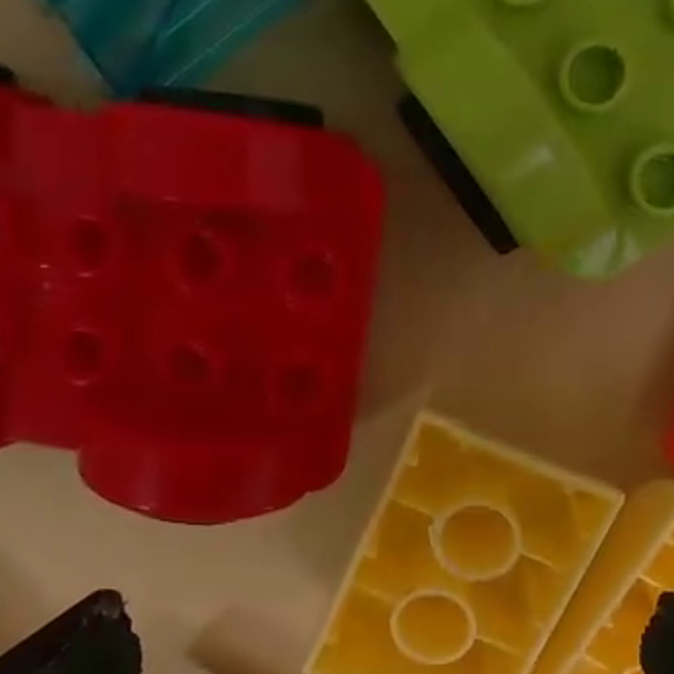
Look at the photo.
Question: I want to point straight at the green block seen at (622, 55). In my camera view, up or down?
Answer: up

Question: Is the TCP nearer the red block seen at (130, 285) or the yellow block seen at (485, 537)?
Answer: the yellow block

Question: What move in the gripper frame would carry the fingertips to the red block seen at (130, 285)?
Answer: left by 3.5 cm / up by 3.6 cm / forward by 2.8 cm

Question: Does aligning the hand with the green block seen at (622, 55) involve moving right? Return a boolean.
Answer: true

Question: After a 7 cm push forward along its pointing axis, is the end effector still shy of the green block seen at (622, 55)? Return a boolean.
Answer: false

